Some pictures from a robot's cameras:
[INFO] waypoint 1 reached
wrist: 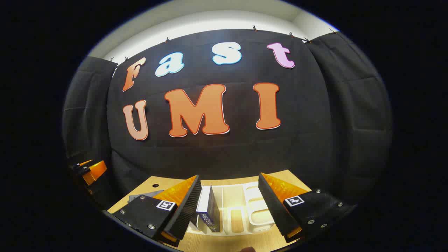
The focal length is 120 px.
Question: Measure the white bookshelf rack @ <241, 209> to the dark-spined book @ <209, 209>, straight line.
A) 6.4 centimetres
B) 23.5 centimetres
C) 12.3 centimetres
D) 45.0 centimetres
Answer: B

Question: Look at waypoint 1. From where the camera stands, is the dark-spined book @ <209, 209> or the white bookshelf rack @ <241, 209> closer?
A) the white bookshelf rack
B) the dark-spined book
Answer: B

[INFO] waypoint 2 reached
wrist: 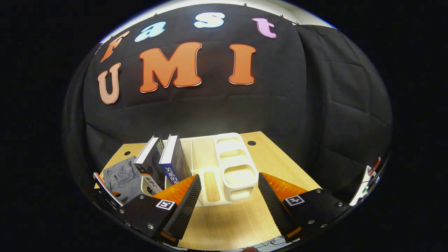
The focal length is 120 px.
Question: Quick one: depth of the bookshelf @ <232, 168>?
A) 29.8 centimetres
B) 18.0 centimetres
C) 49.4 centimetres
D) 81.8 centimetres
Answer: A

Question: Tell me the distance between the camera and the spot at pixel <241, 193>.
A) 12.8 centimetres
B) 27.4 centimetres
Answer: B

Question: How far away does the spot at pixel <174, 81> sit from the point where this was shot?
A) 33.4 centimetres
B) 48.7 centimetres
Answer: B

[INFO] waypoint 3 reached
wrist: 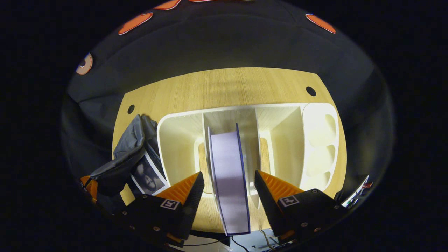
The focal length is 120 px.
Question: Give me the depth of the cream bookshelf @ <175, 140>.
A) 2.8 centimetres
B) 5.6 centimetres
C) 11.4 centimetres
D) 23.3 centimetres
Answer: D

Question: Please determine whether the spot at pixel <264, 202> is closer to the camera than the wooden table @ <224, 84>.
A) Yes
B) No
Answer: A

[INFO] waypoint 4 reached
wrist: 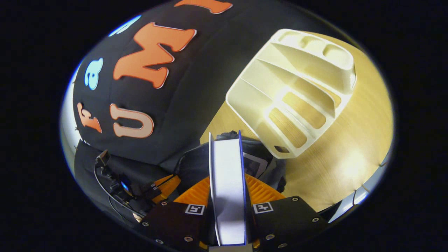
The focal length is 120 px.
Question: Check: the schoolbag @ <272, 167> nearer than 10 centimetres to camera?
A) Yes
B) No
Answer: B

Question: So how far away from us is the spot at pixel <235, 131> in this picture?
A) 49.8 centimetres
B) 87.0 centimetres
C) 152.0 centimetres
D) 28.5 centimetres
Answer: A

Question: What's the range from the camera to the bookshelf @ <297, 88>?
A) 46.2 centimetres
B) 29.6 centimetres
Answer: B

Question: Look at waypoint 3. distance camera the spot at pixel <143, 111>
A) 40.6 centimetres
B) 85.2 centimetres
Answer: A

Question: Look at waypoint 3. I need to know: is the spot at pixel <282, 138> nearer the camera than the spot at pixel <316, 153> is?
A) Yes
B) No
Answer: B

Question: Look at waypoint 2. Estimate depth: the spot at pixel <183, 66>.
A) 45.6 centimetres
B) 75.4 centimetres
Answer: A

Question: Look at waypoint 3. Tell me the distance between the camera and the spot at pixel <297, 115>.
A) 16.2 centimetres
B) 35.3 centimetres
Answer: A

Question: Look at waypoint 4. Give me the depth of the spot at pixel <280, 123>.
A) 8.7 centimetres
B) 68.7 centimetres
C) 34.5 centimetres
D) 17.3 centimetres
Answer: C

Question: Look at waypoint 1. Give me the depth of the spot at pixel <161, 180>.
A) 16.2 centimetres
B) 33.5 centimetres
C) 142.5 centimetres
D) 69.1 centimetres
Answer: D

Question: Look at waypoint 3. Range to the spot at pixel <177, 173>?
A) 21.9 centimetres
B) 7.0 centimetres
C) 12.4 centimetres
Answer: A

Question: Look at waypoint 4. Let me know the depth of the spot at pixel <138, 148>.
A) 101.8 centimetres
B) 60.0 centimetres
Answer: B

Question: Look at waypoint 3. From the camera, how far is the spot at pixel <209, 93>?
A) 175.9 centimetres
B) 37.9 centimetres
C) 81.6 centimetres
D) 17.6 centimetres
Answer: B

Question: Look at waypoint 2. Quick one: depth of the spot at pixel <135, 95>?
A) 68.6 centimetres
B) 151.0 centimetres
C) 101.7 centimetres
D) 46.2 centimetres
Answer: D

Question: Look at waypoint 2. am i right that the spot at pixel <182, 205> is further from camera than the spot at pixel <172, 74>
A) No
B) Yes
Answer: A

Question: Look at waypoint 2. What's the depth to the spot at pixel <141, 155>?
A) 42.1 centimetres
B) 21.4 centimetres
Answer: B

